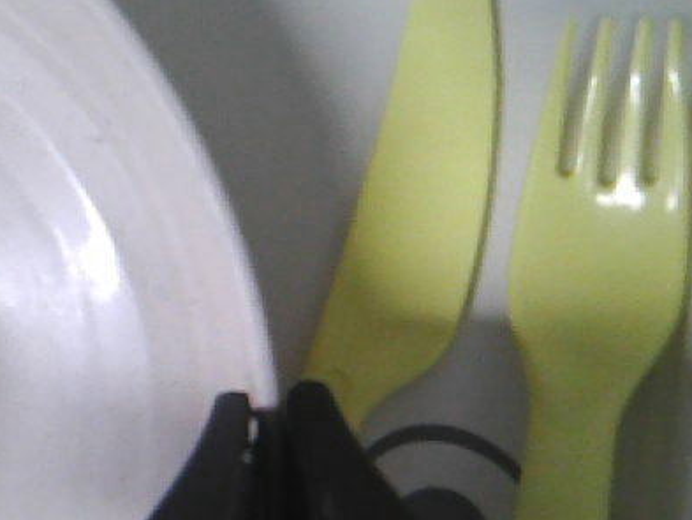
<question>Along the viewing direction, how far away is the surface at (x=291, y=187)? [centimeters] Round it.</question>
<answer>16 centimeters</answer>
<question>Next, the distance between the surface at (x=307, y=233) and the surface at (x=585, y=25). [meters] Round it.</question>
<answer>0.06 meters</answer>
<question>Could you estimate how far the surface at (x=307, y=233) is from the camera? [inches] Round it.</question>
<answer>6 inches</answer>
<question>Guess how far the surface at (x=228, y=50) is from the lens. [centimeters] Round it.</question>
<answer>16 centimeters</answer>
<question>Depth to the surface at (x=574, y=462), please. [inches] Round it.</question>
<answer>5 inches</answer>
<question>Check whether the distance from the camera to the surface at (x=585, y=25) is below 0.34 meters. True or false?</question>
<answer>True</answer>
